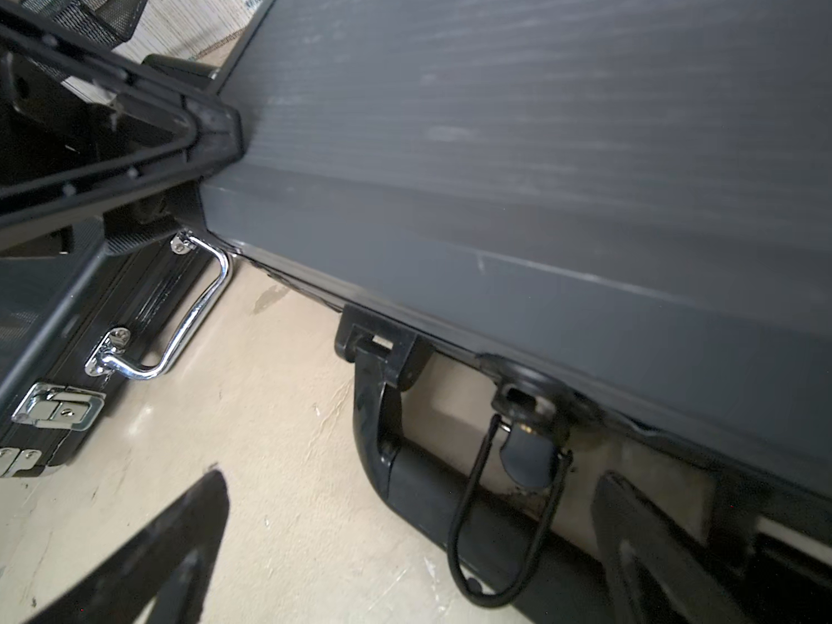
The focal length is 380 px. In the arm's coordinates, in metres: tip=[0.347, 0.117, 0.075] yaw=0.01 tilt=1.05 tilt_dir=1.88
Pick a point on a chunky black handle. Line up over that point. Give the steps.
Chunky black handle: pixel (372, 413)
Where the gripper would land: (466, 505)
Offset right in the picture ≈ -0.035 m
Offset up in the picture ≈ 0.029 m
Picture right, in the arm's axes = (cos(yaw), sin(yaw)) = (cos(0.01), sin(0.01)) = (1.000, 0.010)
Picture up, in the arm's axes = (-sin(yaw), cos(yaw)) = (-0.010, 1.000)
Move = offset right × picture right + offset up × picture up = -0.035 × (1.000, 0.010) + 0.029 × (-0.010, 1.000) = (-0.035, 0.029) m
New position = tip + move = (0.347, 0.117) + (-0.035, 0.029) = (0.312, 0.146) m
Length of the move = √((-0.035)² + 0.029²) = 0.045 m
Lined up to begin with (within 0.02 m)? 0.045 ≥ 0.02, so no
